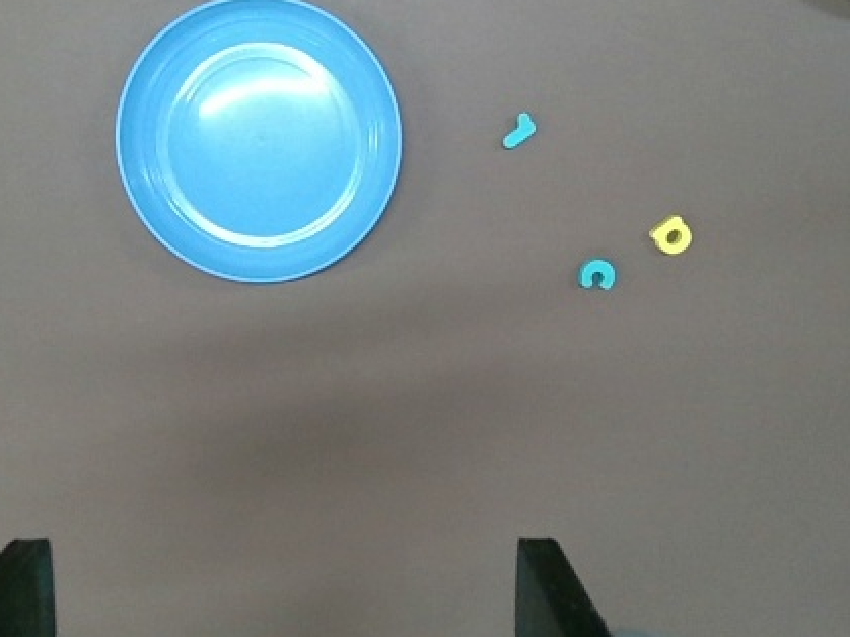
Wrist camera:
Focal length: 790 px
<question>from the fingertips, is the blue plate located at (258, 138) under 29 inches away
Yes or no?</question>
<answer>yes</answer>
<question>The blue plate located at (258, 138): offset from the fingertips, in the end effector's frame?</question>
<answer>1.8 inches to the left, 4.4 inches up, 16.1 inches forward</answer>
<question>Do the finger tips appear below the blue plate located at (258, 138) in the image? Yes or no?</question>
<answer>yes</answer>
